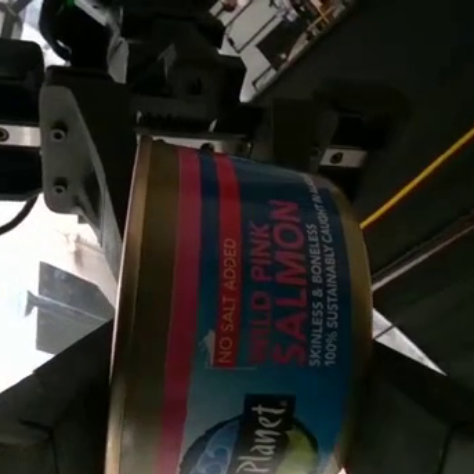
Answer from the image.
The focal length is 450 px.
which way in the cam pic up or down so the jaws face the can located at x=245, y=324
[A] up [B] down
[A] up
